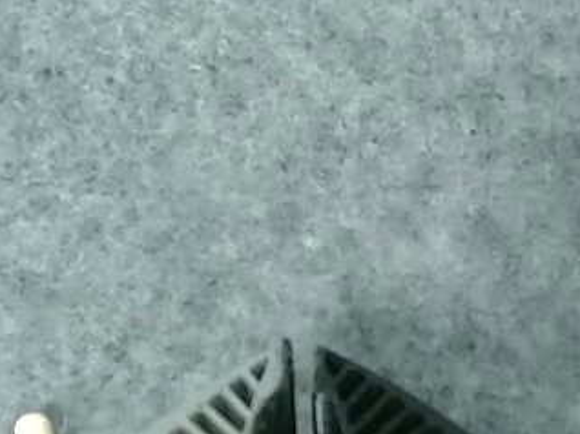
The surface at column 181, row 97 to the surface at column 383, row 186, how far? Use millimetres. 46mm
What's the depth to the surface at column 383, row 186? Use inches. 6.8in
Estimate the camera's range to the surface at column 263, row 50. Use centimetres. 17.7cm
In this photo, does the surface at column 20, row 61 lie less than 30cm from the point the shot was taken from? yes
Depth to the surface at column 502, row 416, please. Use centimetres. 16.9cm
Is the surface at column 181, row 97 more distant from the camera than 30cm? no
